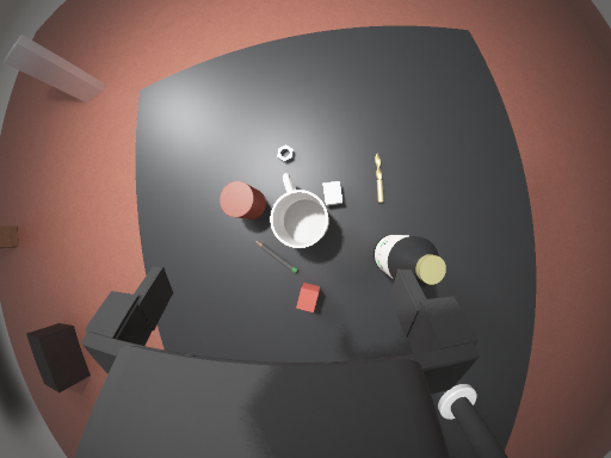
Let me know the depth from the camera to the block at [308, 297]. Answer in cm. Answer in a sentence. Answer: The distance between the lens and the block at [308, 297] is 39.6 cm.
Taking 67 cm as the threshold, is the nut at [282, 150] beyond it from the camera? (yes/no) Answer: no
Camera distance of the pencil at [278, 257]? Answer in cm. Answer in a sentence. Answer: The distance from the camera to the pencil at [278, 257] is 43.2 cm.
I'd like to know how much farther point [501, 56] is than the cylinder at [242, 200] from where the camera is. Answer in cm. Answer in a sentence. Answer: Compared with the cylinder at [242, 200], point [501, 56] is farther from the lens by 58.5 cm.
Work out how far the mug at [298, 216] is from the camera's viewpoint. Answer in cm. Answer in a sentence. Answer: Seen from the camera, the mug at [298, 216] lies at a depth of 43.4 cm.
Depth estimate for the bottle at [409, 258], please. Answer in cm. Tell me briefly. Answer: The depth of the bottle at [409, 258] is 26.6 cm.
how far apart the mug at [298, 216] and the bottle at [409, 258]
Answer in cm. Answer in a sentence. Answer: In the real scene, the mug at [298, 216] and the bottle at [409, 258] are separated by 21.8 cm, point to point.
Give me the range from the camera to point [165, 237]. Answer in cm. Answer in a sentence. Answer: From the viewpoint of this photo, point [165, 237] is 46.7 cm away.
